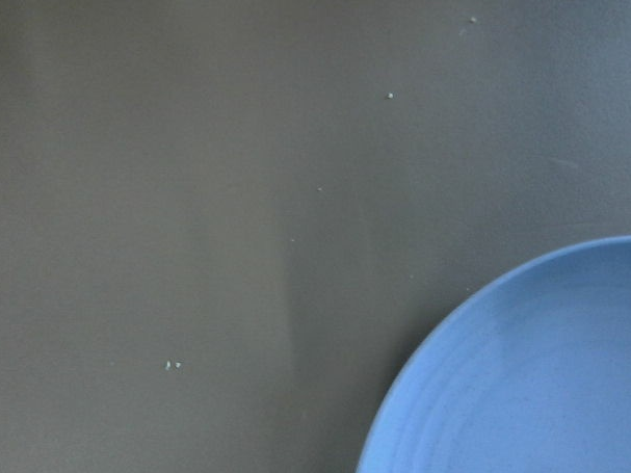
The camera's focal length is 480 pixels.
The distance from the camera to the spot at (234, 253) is 7.8 inches.
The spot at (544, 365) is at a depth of 8.1 inches.
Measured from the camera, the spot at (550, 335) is 8.1 inches away.
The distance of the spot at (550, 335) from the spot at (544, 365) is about 0.5 inches.
